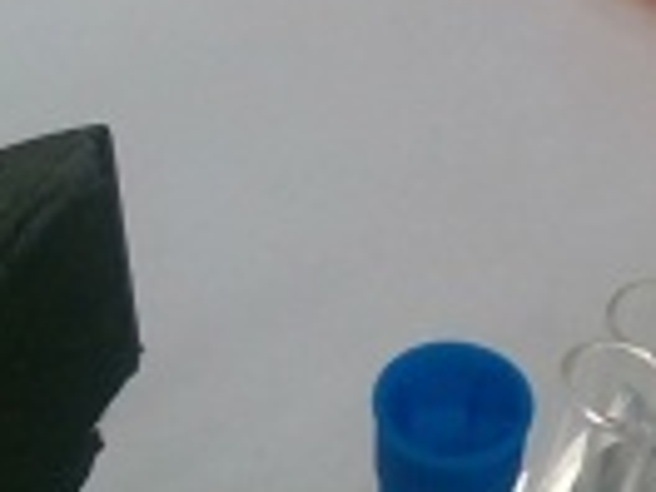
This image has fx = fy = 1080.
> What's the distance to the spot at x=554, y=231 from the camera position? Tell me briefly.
Approximately 31.6 centimeters.
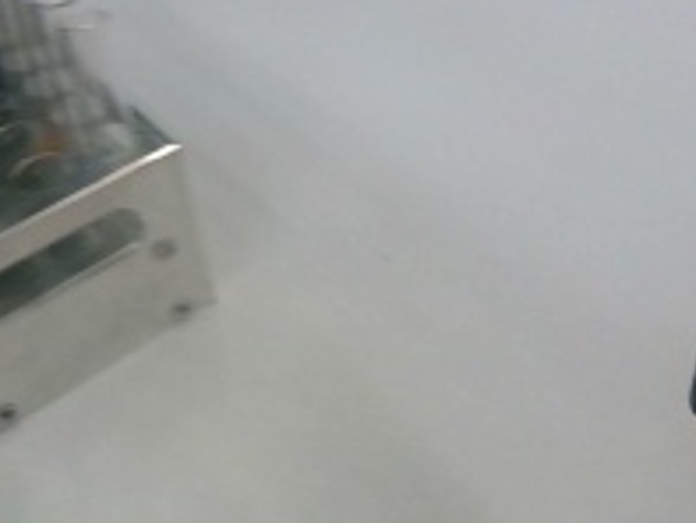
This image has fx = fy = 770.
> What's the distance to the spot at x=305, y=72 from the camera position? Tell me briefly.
Approximately 38.7 centimeters.
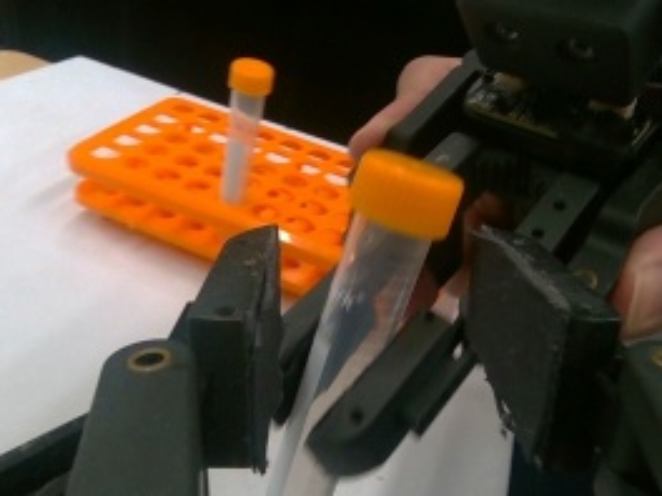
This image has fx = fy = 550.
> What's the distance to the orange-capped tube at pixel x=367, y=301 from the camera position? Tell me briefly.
Approximately 11.2 centimeters.
